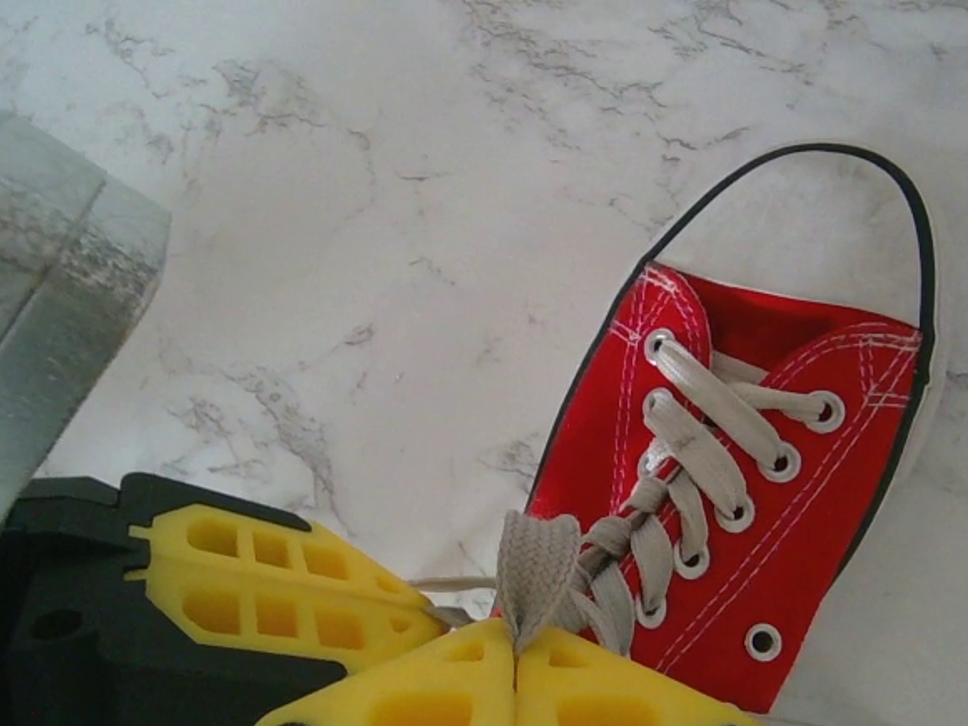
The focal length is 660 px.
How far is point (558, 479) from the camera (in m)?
0.18
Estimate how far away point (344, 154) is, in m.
0.29
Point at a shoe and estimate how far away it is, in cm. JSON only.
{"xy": [751, 399], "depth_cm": 15.5}
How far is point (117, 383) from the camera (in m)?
0.31
